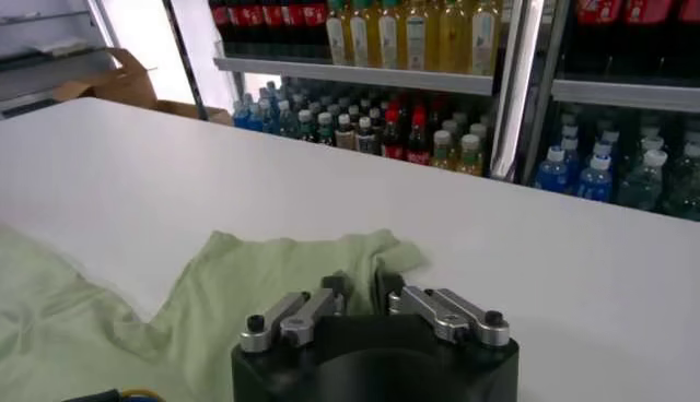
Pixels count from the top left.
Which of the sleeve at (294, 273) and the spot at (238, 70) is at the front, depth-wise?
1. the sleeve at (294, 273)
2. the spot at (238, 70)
1.
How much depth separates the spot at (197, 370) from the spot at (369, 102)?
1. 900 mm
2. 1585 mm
1.
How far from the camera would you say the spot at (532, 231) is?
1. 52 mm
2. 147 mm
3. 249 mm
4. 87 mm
3.
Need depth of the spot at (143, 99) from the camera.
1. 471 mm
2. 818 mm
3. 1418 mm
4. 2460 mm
4.
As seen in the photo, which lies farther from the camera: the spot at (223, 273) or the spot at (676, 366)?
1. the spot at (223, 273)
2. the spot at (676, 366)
1.
